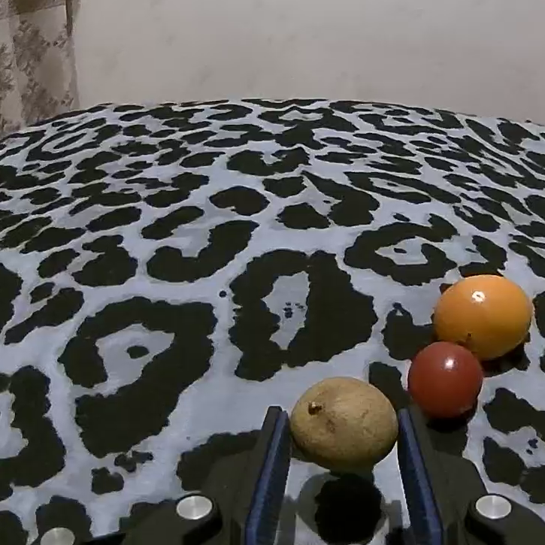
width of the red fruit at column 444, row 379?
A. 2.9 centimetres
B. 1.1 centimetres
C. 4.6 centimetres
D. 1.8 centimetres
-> A. 2.9 centimetres
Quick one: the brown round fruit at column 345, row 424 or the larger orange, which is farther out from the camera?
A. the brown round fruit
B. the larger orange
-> B. the larger orange
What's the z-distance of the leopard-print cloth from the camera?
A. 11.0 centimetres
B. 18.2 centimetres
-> B. 18.2 centimetres
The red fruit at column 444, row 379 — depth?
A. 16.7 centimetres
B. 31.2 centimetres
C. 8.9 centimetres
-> A. 16.7 centimetres
